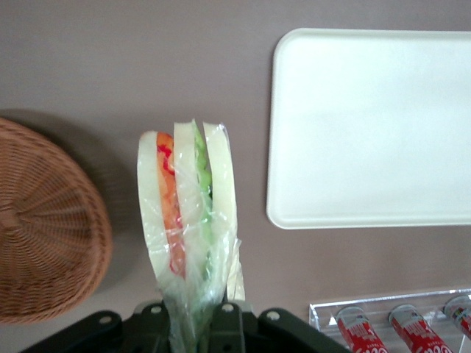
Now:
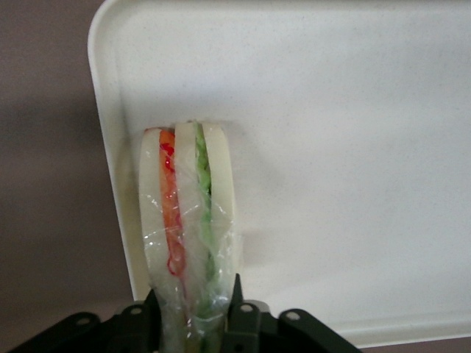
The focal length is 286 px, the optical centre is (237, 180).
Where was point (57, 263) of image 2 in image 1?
hidden
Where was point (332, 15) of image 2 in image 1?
[382, 43]
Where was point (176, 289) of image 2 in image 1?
moved
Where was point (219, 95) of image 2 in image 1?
[325, 79]
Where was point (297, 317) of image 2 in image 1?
on the gripper
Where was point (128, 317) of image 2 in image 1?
on the gripper
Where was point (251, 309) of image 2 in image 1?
on the gripper
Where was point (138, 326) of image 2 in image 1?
on the gripper
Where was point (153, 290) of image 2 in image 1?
on the gripper
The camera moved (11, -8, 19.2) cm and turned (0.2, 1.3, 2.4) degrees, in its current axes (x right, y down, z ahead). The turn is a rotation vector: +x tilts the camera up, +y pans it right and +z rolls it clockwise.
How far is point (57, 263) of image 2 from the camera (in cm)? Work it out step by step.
Match in image 1: hidden, so can't triangulate
Estimated depth ≈ 20.4 cm
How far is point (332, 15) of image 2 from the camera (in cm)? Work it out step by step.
Match in image 1: (382, 43)
Lens distortion: small
With the camera's turn undone = (382, 43) rotated by (-0.2, -1.3, -2.4) degrees = (368, 40)
Disparity in x = 368 - 332 = 36 px
Pixels from centre = 368 - 237 = 131 px
Depth = (focal length × move right - pixels from centre × move ahead) / disparity = (286 × 11 - 131 × 19.2) / 36 = (3146 - 2515.2) / 36 = 630.8 / 36 = 17.5 cm
